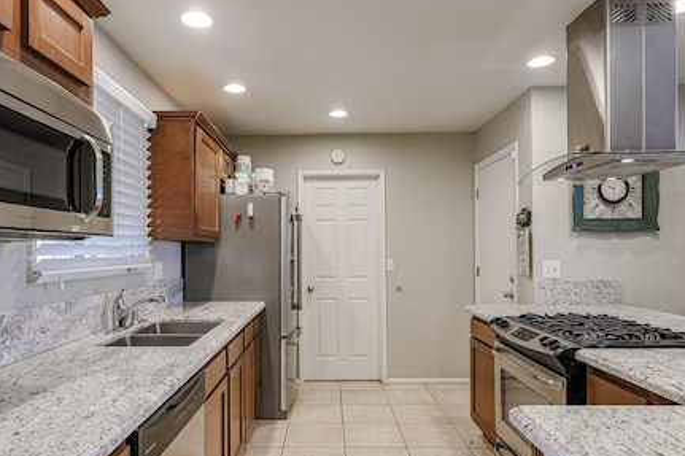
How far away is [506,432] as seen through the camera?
2.25 m

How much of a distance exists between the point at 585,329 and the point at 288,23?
80.1 inches

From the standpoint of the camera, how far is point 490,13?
85.9 inches

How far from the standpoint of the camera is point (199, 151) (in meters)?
2.77

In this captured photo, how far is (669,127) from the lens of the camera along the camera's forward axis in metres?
2.11

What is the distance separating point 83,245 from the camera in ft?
6.31

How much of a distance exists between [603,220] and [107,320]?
3140 millimetres

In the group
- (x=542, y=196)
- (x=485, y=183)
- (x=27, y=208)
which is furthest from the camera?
(x=485, y=183)

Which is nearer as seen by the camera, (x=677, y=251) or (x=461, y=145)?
(x=677, y=251)

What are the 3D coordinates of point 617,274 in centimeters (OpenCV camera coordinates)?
(187, 32, 305)

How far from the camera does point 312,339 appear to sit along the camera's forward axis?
13.8 feet

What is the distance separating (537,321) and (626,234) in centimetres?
133

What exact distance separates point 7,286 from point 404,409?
292 centimetres

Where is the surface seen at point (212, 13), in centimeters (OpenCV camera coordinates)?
(-64, -103, 208)

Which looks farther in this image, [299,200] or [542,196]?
[299,200]

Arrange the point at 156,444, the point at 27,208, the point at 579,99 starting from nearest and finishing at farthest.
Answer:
the point at 27,208 → the point at 156,444 → the point at 579,99

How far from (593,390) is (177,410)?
153cm

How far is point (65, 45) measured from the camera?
1.26 m

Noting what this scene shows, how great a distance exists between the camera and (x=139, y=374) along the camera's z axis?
1.33 metres

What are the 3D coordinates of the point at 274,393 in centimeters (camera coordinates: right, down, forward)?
(-53, 125, 316)

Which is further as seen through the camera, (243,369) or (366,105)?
(366,105)

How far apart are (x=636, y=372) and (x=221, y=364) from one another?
1.64 metres

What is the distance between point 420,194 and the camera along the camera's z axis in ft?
14.0
